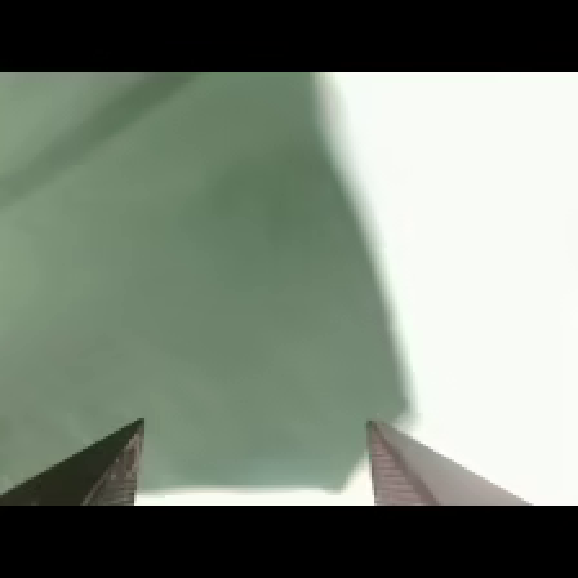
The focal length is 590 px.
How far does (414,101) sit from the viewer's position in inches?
8.41

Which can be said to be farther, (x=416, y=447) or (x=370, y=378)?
(x=370, y=378)

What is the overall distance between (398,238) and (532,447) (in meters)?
0.098

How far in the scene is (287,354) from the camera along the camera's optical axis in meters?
0.284

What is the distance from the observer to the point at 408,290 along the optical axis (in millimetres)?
239

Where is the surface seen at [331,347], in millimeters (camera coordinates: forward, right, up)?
(269, 37, -12)

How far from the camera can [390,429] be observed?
0.604ft

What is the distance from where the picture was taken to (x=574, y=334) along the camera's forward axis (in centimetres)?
21.2

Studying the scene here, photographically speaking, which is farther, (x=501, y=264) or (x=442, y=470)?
(x=501, y=264)

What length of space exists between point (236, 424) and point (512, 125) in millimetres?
196

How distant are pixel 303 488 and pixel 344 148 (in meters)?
0.175

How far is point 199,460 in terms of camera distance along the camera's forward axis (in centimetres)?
34.7

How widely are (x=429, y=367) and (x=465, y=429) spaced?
0.030 metres

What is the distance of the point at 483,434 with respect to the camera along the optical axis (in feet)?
0.802

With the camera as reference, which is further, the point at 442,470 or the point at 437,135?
the point at 437,135

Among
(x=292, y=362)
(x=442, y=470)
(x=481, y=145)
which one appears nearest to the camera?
(x=442, y=470)

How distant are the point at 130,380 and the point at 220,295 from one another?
0.319 feet

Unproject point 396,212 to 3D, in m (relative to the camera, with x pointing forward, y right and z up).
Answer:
(0.231, 0.057, 0.042)

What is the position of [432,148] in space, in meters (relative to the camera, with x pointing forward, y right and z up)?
(0.216, 0.066, 0.063)

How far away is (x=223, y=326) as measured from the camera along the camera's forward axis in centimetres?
29.9

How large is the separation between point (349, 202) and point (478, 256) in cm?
5.4

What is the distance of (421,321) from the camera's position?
24.1cm

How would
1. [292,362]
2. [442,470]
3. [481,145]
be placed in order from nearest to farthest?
[442,470] → [481,145] → [292,362]
